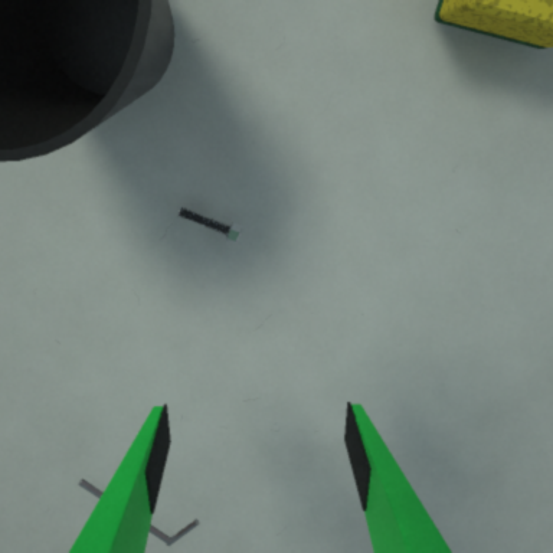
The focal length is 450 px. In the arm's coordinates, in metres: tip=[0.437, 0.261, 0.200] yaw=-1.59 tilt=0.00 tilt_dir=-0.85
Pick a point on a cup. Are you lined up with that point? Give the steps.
Cup: at (18, 71)
Where the gripper would land: (255, 298)
Offset right in the picture: about -0.091 m
Offset up in the picture: about 0.118 m
Picture right, in the arm's axes = (cos(yaw), sin(yaw)) = (cos(-1.59), sin(-1.59)) = (-0.019, -1.000)
Picture up, in the arm's axes = (-sin(yaw), cos(yaw)) = (1.000, -0.019)
Move = offset right * picture right + offset up * picture up = -0.091 * (-0.019, -1.000) + 0.118 * (1.000, -0.019) = (0.120, 0.089) m
Target = tip + move = (0.437, 0.261) + (0.120, 0.089) = (0.557, 0.350) m
Distance to move = sqrt(0.120^2 + 0.089^2) = 0.149 m
Lined up (within 0.02 m)? 0.149 >= 0.02, so no
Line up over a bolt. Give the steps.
Bolt: at (213, 225)
Where the gripper would land: (255, 298)
Offset right in the picture: about -0.021 m
Offset up in the picture: about 0.046 m
Picture right, in the arm's axes = (cos(yaw), sin(yaw)) = (cos(-1.59), sin(-1.59)) = (-0.019, -1.000)
Picture up, in the arm's axes = (-sin(yaw), cos(yaw)) = (1.000, -0.019)
Move = offset right * picture right + offset up * picture up = -0.021 * (-0.019, -1.000) + 0.046 * (1.000, -0.019) = (0.046, 0.020) m
Target = tip + move = (0.437, 0.261) + (0.046, 0.020) = (0.483, 0.281) m
Distance to move = sqrt(0.046^2 + 0.020^2) = 0.050 m
Lined up already (within 0.02 m)? 0.050 >= 0.02, so no
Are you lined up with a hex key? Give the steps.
Hex key: at (153, 529)
Where the gripper would land: (255, 298)
Offset right in the picture: about -0.076 m
Offset up in the picture: about -0.180 m
Picture right, in the arm's axes = (cos(yaw), sin(yaw)) = (cos(-1.59), sin(-1.59)) = (-0.019, -1.000)
Picture up, in the arm's axes = (-sin(yaw), cos(yaw)) = (1.000, -0.019)
Move = offset right * picture right + offset up * picture up = -0.076 * (-0.019, -1.000) + (-0.180) * (1.000, -0.019) = (-0.179, 0.079) m
Target = tip + move = (0.437, 0.261) + (-0.179, 0.079) = (0.258, 0.340) m
Distance to move = sqrt((-0.179)^2 + 0.079^2) = 0.196 m
Lined up (within 0.02 m)? 0.196 >= 0.02, so no
